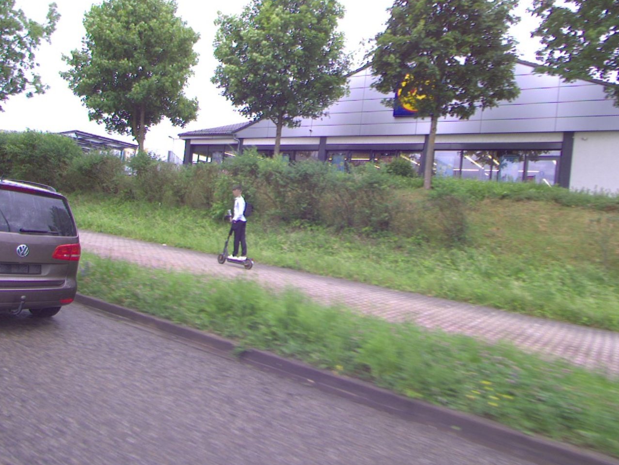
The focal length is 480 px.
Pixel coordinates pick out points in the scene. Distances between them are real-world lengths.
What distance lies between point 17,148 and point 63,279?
25505 millimetres

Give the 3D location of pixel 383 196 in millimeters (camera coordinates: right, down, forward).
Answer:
(2349, -1096, 15041)

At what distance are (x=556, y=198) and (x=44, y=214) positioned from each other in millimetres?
15587

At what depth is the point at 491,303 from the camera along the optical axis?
412 inches

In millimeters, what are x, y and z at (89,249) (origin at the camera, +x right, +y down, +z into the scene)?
(-2380, 172, 5190)

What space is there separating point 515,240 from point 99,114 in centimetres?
2267

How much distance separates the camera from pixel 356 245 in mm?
15120

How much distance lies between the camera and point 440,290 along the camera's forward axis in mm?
11256

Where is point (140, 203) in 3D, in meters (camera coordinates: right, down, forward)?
(-7.68, -1.26, 21.79)

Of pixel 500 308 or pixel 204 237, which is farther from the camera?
pixel 204 237

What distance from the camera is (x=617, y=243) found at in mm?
13278

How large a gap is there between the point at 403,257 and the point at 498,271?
264cm

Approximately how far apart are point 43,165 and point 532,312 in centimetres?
2563

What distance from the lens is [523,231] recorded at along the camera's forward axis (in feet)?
47.4

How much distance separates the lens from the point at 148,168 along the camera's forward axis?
2139 centimetres

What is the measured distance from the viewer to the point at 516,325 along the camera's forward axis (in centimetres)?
868

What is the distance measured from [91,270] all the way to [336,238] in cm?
1113

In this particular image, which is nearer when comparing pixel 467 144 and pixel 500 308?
pixel 500 308

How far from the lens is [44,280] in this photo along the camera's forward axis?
4800 mm

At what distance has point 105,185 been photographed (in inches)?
870

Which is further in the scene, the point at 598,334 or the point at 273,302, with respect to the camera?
the point at 598,334

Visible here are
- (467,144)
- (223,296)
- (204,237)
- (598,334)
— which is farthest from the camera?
(467,144)

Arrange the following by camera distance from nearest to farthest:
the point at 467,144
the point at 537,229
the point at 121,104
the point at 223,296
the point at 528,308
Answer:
the point at 223,296, the point at 528,308, the point at 537,229, the point at 467,144, the point at 121,104
